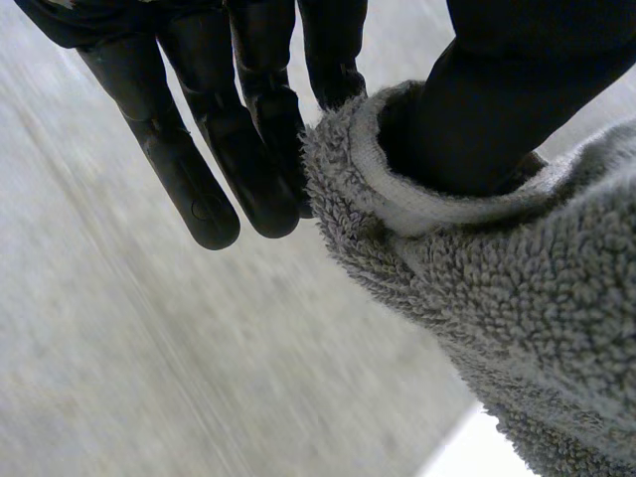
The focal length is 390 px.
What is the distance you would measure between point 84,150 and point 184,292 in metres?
0.291

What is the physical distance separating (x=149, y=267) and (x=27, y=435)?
0.838 feet

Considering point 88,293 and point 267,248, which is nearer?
point 88,293

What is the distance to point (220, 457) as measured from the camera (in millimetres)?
544

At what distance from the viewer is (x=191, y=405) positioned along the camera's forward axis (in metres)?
0.556

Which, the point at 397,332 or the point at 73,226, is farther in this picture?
the point at 397,332

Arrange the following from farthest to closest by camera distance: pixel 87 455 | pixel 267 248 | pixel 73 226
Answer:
pixel 267 248, pixel 73 226, pixel 87 455

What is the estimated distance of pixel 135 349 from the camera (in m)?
0.556

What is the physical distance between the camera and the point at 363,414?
0.646 m

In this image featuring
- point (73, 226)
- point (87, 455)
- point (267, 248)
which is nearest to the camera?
point (87, 455)

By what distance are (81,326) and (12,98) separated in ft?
1.301

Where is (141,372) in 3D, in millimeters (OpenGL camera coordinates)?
(-251, -184, -548)

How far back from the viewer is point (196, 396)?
0.563 m

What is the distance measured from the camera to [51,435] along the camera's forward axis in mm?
483

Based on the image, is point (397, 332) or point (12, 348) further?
point (397, 332)

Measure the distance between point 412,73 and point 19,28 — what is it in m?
0.869

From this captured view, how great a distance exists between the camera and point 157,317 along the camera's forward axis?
58.4 centimetres

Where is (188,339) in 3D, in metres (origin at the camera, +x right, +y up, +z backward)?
(-0.198, -0.148, -0.589)

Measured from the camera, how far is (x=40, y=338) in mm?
518

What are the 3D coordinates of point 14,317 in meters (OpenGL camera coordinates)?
(-0.407, -0.101, -0.516)

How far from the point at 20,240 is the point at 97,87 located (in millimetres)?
309

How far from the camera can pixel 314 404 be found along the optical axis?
0.623m

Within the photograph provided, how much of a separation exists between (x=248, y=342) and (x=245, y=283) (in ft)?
0.320
